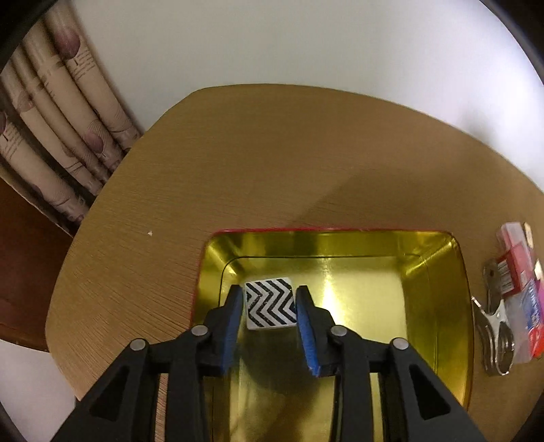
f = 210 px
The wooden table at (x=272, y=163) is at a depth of 212 millimetres.
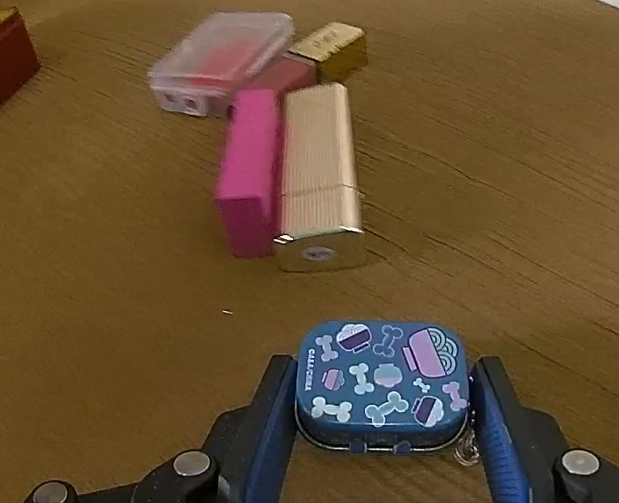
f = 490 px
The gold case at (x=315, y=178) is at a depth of 166 millimetres.
